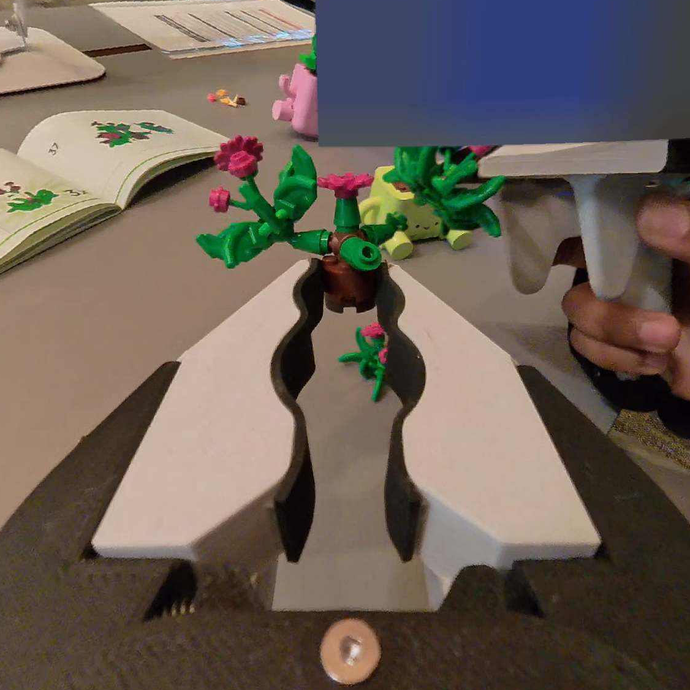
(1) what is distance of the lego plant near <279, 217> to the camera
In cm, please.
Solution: 14 centimetres.
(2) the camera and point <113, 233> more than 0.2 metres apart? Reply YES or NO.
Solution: YES
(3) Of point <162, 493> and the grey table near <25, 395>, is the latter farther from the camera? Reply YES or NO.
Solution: YES
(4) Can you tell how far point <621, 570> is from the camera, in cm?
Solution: That's 6 centimetres.
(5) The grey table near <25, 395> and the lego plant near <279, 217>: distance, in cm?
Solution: Close to 16 centimetres.
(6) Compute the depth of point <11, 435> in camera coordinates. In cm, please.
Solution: Roughly 21 centimetres.
